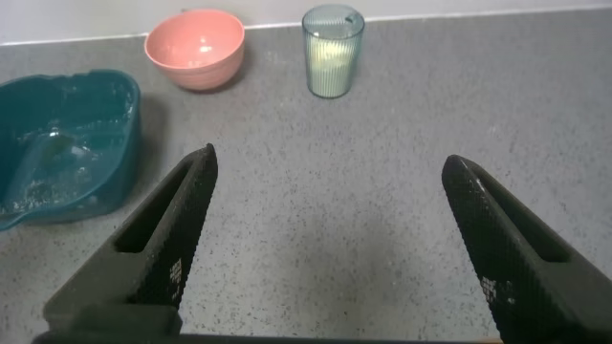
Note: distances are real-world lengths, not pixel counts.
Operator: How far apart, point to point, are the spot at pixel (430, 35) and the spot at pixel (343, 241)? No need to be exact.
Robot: Straight line: 44 cm.
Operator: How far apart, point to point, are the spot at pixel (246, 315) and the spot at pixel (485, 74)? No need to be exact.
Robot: Straight line: 52 cm.
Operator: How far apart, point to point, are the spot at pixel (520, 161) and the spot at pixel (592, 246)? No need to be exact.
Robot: Straight line: 12 cm.
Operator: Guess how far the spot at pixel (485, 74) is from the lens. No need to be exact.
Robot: The spot at pixel (485, 74) sits about 51 cm away.
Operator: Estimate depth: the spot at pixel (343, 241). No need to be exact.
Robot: Looks like 36 cm.
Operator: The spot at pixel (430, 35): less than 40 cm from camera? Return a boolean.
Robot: false
